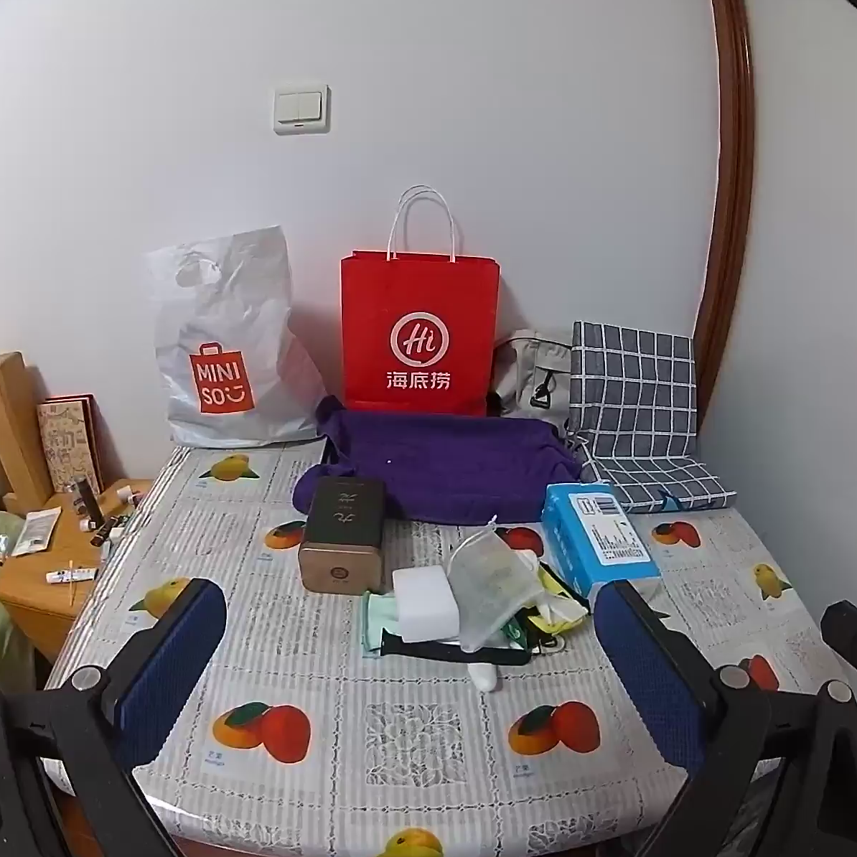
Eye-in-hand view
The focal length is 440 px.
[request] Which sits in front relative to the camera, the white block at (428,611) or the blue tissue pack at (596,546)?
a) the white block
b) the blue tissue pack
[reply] a) the white block
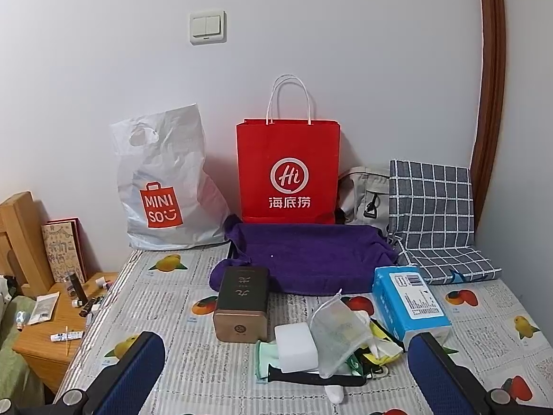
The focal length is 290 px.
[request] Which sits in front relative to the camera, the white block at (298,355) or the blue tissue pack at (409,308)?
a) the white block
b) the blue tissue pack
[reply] a) the white block
